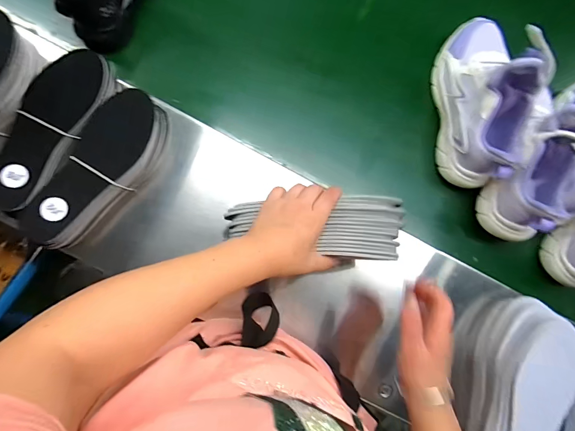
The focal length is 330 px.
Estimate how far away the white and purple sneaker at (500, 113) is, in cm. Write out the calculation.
Edge pixels: (482, 16), (482, 186)
Real size parallel to the image plane ≈ 23.5 cm
Apparent size = 186 − 16 = 170 px
Depth = focal length × real size ÷ apparent size = 330 × 23.5 ÷ 170 = 45.6 cm
